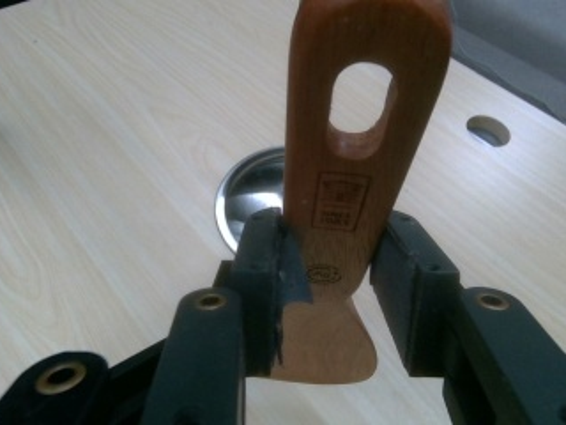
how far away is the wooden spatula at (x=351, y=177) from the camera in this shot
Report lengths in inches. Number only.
3.2
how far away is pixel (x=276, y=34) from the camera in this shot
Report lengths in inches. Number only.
19.9
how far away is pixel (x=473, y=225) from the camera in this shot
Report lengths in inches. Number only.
14.1
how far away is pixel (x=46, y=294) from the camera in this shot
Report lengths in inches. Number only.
11.9
